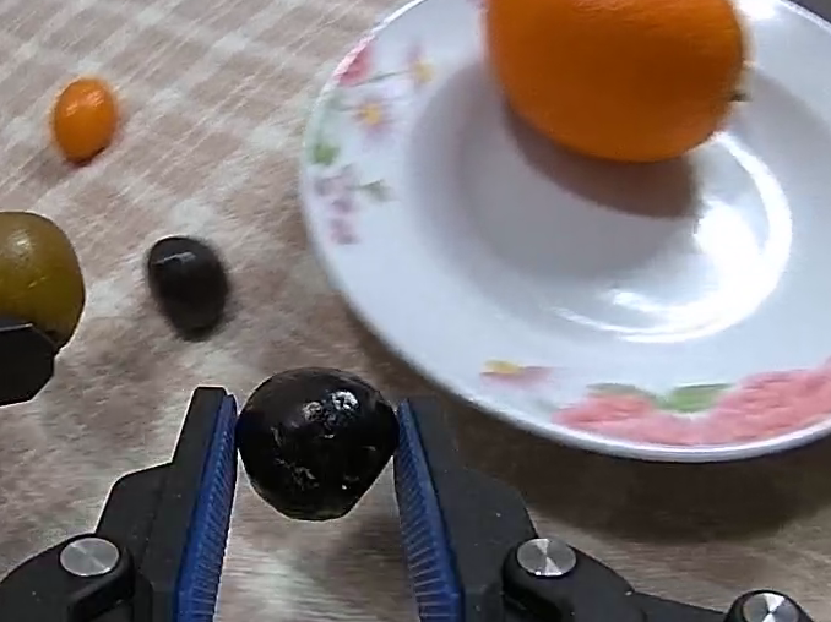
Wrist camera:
Question: Ignore everything else; how wide is the small dark fruit at [318, 443]? [cm] Leave out the unit.
Answer: 2.4

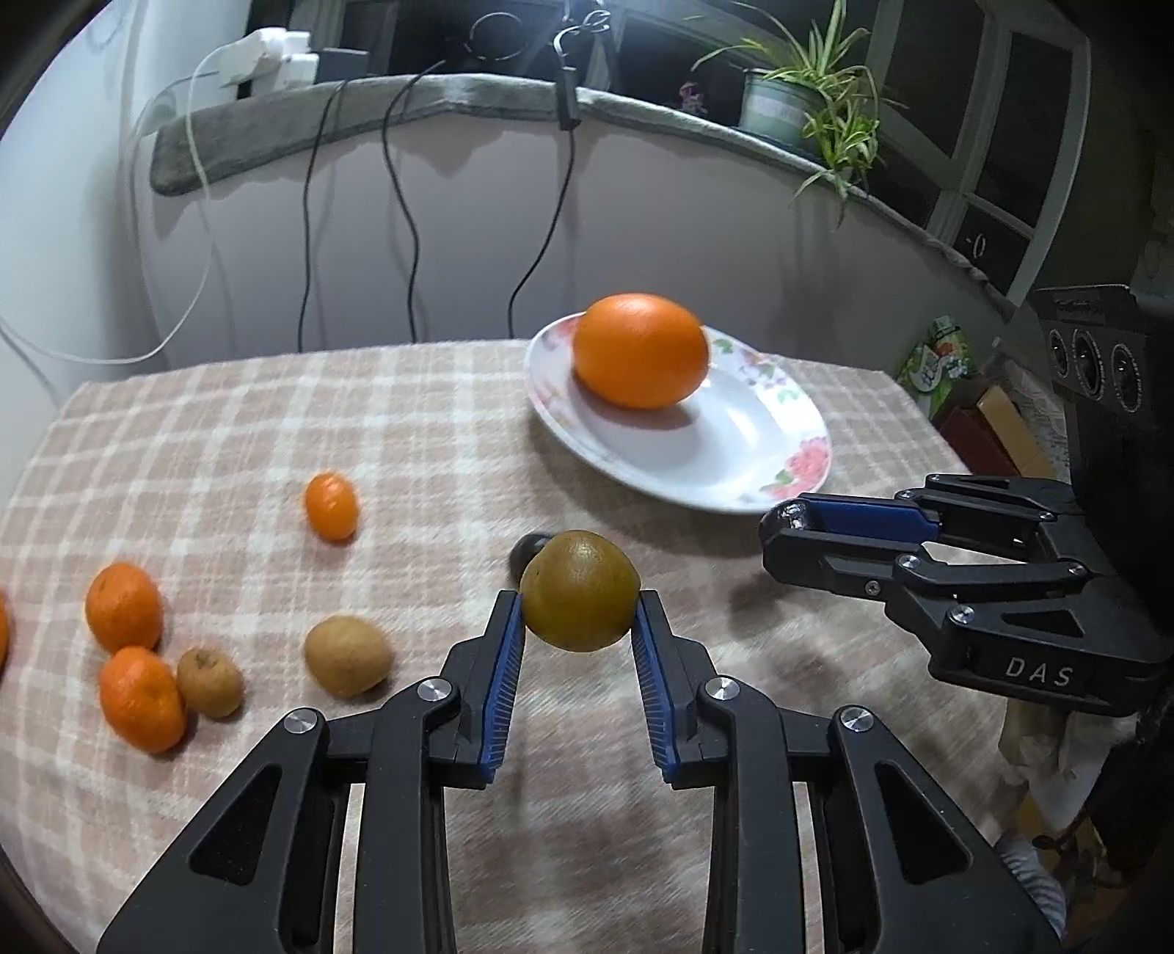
Question: Ignore everything else; how wide is the greenish-brown fruit at [579, 589]? [cm] Leave out the unit.
Answer: 3.1

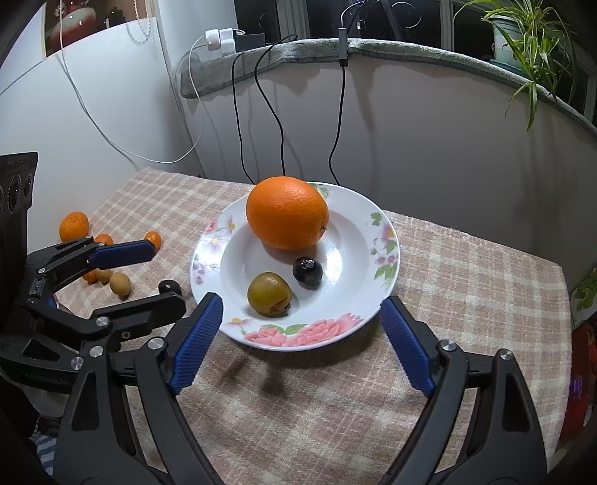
Question: Ignore everything else; how wide is the green-brown fruit at [269, 295]? [cm] Leave out the unit.
Answer: 3.5

